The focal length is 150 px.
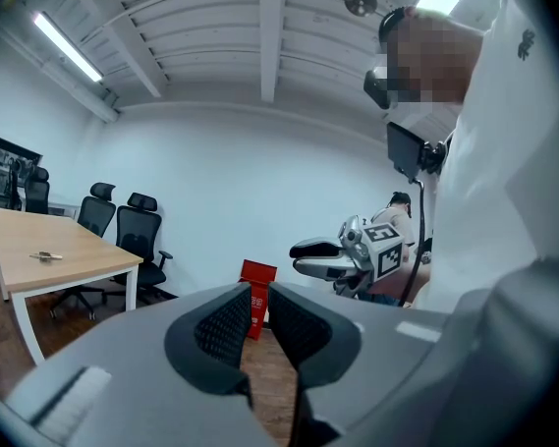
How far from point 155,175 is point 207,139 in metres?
0.694

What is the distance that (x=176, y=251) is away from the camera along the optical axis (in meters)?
1.267

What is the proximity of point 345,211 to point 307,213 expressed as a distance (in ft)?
1.424

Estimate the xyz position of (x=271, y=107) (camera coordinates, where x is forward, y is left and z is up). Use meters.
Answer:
(1.343, 0.061, 1.246)

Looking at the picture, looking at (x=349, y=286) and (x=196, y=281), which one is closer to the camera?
(x=349, y=286)

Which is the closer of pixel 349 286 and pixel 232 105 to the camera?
pixel 349 286

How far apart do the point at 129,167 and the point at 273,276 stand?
6.706 feet

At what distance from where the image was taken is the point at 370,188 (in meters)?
1.589

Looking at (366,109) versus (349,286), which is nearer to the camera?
(349,286)

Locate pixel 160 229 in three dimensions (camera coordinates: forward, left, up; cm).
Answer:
(124.4, 119.9, -7.4)

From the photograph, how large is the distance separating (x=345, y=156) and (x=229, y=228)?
4.862 feet

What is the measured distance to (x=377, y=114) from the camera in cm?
142.7

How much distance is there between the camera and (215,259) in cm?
132.8

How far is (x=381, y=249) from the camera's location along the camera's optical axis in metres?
0.204

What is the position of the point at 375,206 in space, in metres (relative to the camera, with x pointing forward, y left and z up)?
(1.593, -1.123, 0.182)

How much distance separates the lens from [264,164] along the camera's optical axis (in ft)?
4.639

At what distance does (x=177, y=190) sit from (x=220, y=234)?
64.9cm

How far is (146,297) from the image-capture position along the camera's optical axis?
106.6 cm

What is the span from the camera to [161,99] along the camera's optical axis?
3.769ft

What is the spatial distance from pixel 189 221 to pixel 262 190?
0.789m

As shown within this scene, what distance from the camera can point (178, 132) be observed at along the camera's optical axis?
1.280m
